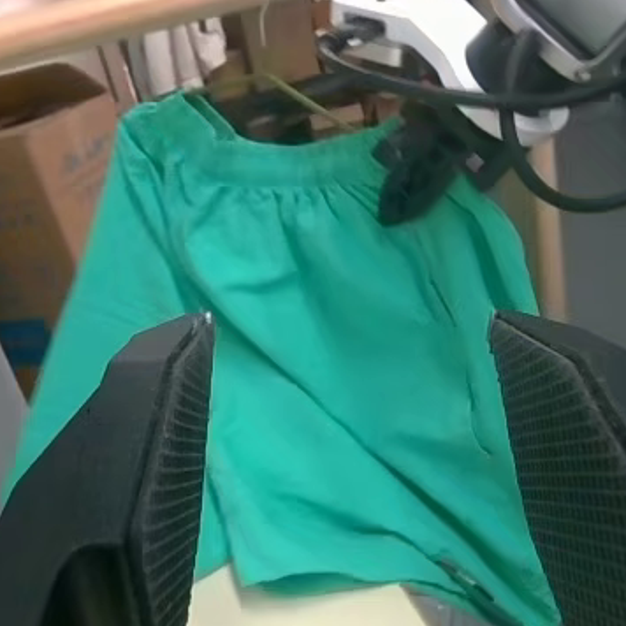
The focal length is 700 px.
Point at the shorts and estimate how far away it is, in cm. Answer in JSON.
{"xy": [315, 361], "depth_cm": 41.1}
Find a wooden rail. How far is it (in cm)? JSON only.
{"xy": [113, 14], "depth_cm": 35.5}
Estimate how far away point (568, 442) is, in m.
0.078
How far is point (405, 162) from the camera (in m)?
0.376
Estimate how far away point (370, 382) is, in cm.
40.6
